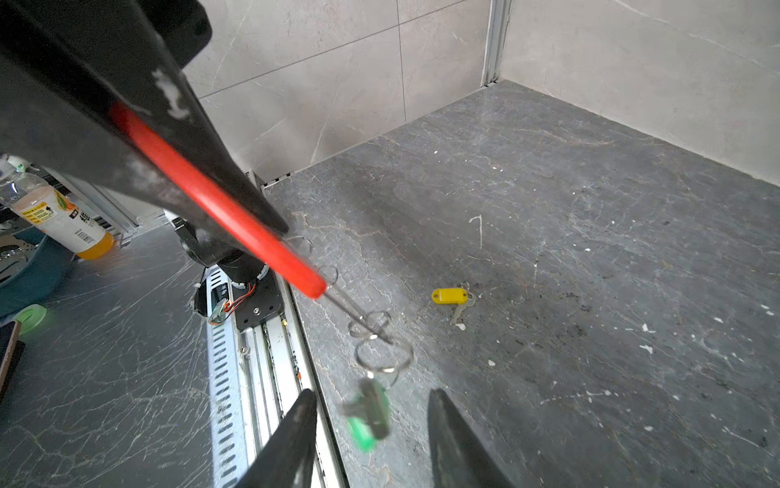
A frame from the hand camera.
Tell me whether the yellow-tagged key is left or right of the end effector. Use a full sentence.
From the hand's current position, the yellow-tagged key is to the right.
How far does the yellow-tagged key lie from the point of view of this shot? Use a full sentence.
As far as I can tell, the yellow-tagged key is 0.382 m from the camera.
